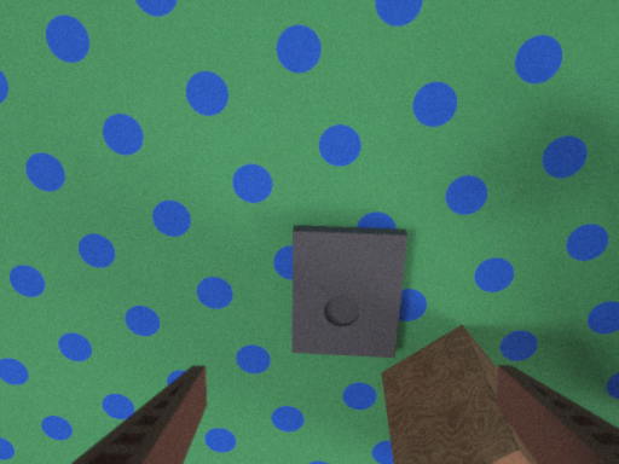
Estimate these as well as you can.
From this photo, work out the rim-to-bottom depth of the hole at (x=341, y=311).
0.4 cm
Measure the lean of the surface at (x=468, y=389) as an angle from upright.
0 degrees
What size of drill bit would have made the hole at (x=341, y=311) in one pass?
2.1 cm
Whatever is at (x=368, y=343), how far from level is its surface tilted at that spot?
0 degrees
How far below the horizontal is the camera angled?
68 degrees
